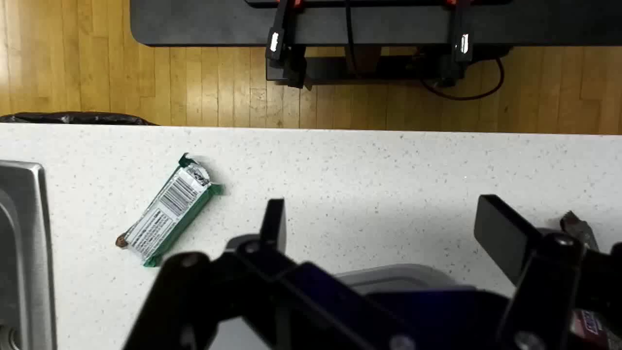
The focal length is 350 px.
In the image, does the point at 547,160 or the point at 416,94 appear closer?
the point at 547,160

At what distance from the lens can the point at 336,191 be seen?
34.8 centimetres

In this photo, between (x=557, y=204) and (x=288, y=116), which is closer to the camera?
(x=557, y=204)

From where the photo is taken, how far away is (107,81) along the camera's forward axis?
1.288 meters

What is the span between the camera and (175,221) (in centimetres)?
34.5

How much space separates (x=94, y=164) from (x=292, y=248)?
0.230 meters

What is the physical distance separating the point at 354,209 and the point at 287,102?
91.9 centimetres

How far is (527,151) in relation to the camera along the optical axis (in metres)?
0.323

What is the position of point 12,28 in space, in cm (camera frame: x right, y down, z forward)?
(-111.3, -52.6, 131.1)

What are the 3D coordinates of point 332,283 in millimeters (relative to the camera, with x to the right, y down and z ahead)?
(5, 28, 88)

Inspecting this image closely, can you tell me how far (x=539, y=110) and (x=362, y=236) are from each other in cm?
104.6

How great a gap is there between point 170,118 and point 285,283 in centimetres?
130.3

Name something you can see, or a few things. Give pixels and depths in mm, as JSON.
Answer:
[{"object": "oblong green-and-silver bar", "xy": [170, 214], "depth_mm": 345}]

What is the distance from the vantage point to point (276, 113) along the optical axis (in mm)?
1224

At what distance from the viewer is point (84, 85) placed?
1301 mm

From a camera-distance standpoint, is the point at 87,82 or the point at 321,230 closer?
the point at 321,230

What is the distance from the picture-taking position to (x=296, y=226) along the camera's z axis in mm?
357

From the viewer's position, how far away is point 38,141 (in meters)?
0.383
